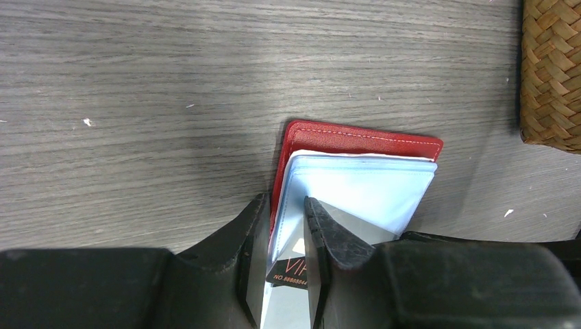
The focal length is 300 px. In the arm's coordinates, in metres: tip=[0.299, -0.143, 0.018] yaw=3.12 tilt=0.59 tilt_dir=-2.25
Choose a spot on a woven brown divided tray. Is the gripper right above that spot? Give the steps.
Woven brown divided tray: pixel (551, 22)
Going straight down, the gripper lands at: (284, 201)
Error right in the image ≈ 0.137 m
Error up in the image ≈ 0.083 m
Image right, in the arm's axes = (cos(yaw), sin(yaw)) = (cos(3.12), sin(3.12)) = (-1.000, 0.022)
Image up, in the arm's axes = (-sin(yaw), cos(yaw)) = (-0.022, -1.000)
Move = error right × image right + error up × image up = 0.137 × (-1.000, 0.022) + 0.083 × (-0.022, -1.000) = (-0.139, -0.080) m
Goal = tip + move = (0.299, -0.143) + (-0.139, -0.080) = (0.160, -0.223) m
Distance to move = √((-0.139)² + (-0.080)²) = 0.160 m
Lined up (within 0.02 m)? 0.160 ≥ 0.02, so no
